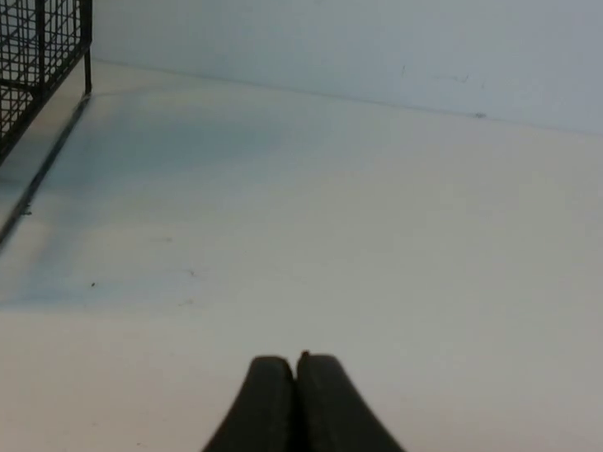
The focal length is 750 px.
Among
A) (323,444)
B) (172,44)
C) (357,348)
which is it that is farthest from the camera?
(172,44)

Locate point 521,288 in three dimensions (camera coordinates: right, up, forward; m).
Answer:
(0.125, -0.036, 0.434)

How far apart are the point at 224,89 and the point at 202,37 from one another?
4.3 cm

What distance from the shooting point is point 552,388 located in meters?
0.370

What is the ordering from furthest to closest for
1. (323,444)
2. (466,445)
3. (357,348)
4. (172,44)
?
1. (172,44)
2. (357,348)
3. (466,445)
4. (323,444)

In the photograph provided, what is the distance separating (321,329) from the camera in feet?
1.244

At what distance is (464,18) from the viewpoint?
21.98 inches

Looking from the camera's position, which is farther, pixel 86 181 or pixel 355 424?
pixel 86 181

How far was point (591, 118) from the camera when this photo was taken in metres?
0.603

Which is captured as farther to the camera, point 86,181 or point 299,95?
point 299,95

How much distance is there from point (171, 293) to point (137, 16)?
27.7cm

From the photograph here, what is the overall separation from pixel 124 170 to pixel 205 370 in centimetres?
17.7

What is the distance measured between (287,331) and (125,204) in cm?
13.6

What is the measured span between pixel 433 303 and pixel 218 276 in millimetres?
118

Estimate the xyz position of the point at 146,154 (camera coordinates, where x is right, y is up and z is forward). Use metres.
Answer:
(-0.103, 0.047, 0.491)

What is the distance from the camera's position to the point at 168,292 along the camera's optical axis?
0.385 meters

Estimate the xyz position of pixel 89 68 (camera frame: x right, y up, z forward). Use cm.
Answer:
(-15.7, 11.7, 54.8)

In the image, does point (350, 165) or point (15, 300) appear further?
point (350, 165)

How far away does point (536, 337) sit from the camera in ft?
1.311

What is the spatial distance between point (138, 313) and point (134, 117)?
0.671 ft

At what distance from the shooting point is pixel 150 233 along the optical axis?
1.386 feet

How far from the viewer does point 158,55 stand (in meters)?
0.588

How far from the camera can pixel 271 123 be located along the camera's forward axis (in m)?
0.553
